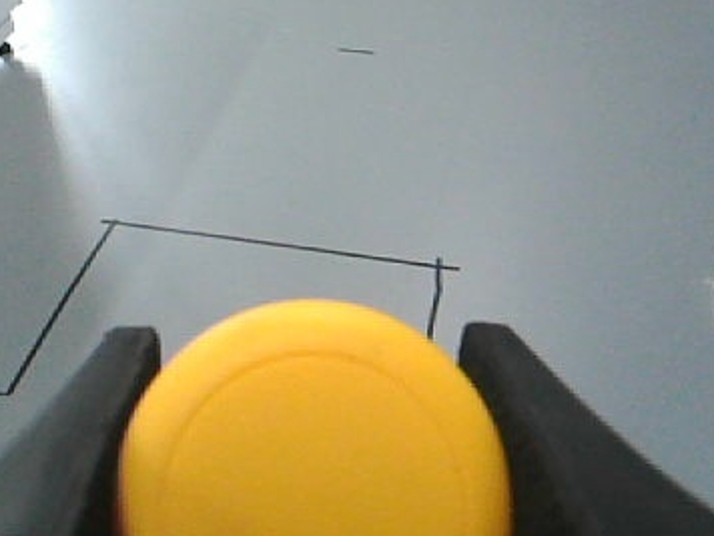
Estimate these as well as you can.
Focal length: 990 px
depth offset point 99,59 relative to point 672,424 (meters) ... 0.8
depth reading for point 331,225 (meters) ... 1.8
est. distance point 331,225 to point 412,45 (meters) ... 0.7
nearer to lens (point 412,45 / point 145,512) ... point 145,512
